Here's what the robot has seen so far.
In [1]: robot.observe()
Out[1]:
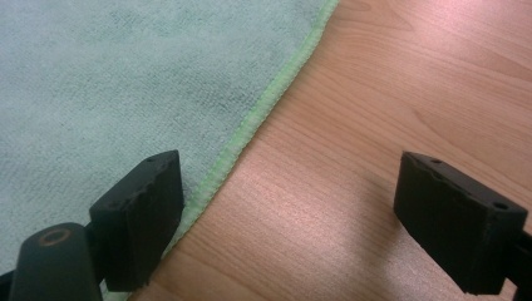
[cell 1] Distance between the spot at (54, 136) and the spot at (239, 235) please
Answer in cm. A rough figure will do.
~8 centimetres.
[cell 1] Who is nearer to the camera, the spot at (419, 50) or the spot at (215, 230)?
The spot at (215, 230).
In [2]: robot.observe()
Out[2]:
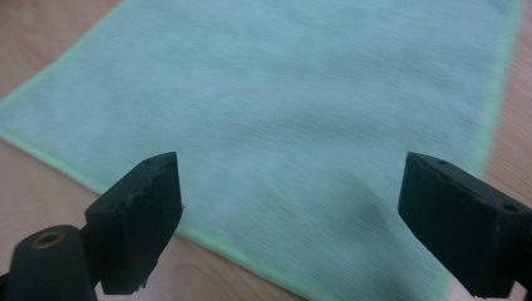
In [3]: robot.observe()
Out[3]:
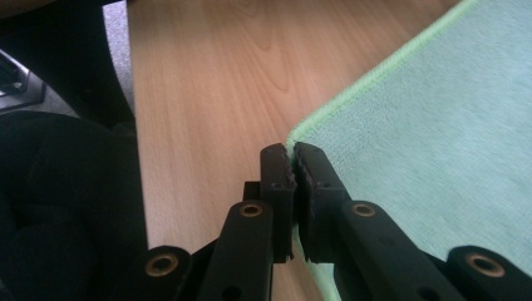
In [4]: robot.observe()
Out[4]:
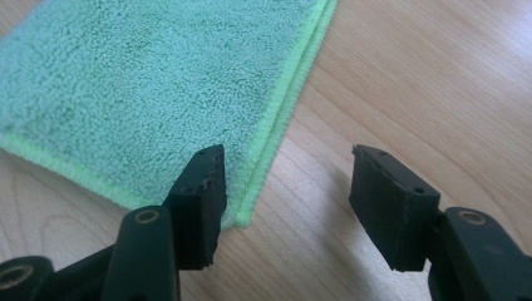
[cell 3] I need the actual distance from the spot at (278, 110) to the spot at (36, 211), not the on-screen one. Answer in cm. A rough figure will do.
~16 centimetres.
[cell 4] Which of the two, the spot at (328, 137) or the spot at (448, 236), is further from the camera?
The spot at (328, 137).
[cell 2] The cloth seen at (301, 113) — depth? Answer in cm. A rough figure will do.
~15 centimetres.
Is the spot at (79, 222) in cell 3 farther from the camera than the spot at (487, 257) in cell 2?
Yes.
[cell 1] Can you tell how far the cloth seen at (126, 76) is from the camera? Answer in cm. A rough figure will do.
~11 centimetres.
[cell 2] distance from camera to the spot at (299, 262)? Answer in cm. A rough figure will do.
~12 centimetres.
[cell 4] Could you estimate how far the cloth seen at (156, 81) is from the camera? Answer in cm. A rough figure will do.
~11 centimetres.
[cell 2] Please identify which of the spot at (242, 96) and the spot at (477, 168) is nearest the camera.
The spot at (477, 168).
